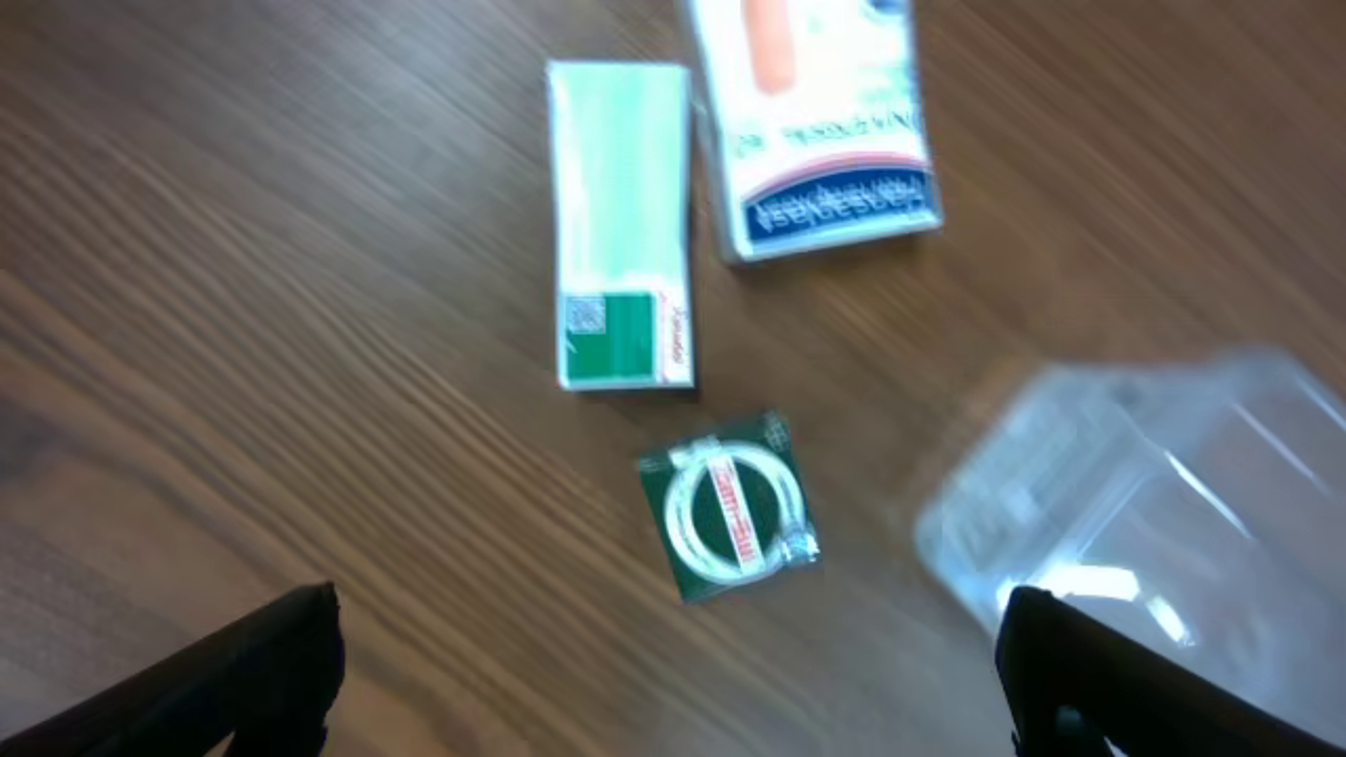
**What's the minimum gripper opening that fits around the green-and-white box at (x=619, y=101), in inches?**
1.9 in

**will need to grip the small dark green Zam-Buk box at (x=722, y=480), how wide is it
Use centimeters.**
5.8 cm

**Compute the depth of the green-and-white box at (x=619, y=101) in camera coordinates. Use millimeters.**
252 mm

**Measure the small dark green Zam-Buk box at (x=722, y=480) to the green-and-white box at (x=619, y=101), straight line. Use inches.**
5.9 in

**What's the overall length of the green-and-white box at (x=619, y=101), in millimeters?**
120 mm

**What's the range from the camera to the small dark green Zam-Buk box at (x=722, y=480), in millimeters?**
271 mm

